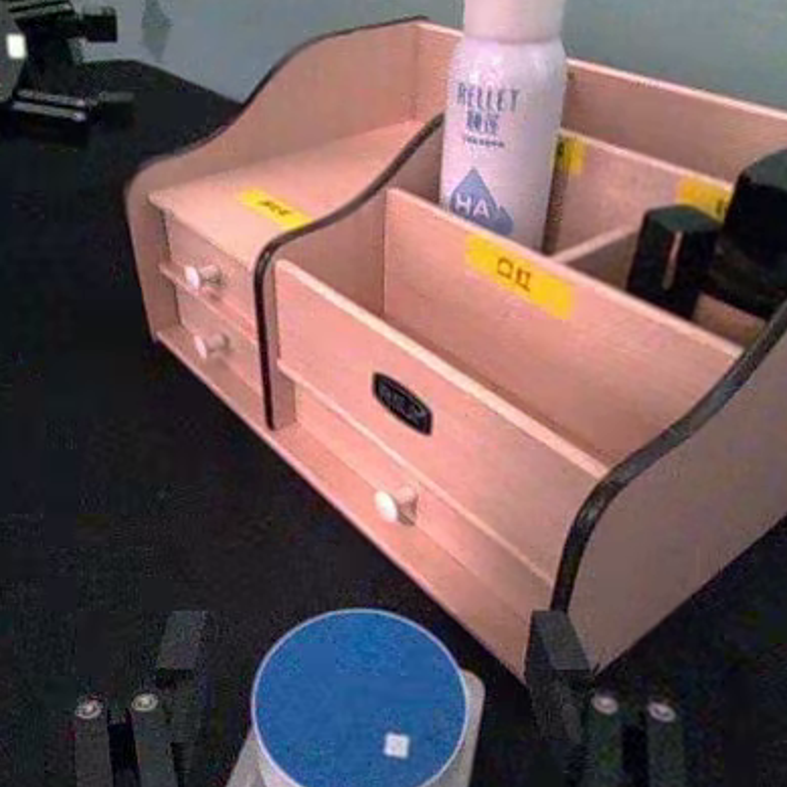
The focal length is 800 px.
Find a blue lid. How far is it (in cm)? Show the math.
Location: (361, 692)
Endpoints: (253, 704), (464, 704)
Apparent size = 464 - 253 = 211 px
Real size ~ 5.1 cm
Distance from the camera = focal length * real size / apparent size = 800 * 5.1 / 211 = 19.3 cm
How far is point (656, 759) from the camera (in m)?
0.127
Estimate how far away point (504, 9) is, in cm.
27.1
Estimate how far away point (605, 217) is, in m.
0.316
